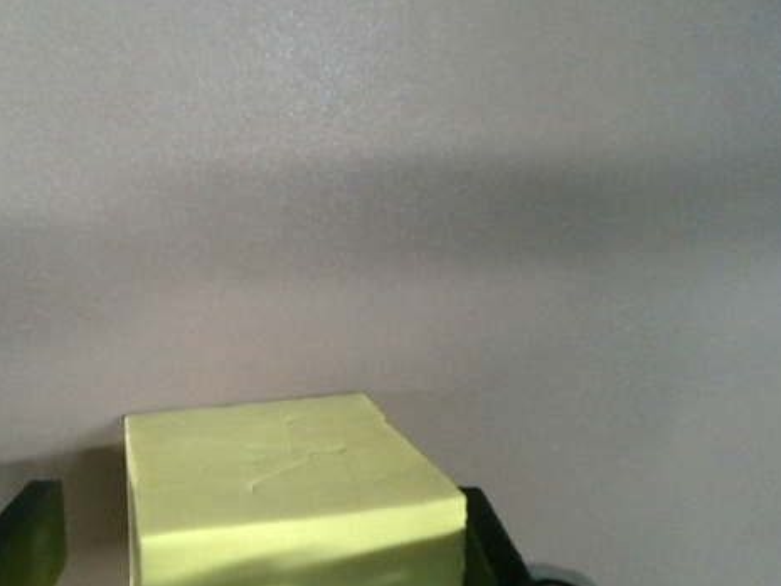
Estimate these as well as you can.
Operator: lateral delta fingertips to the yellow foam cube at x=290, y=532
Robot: right by 0.9 centimeters
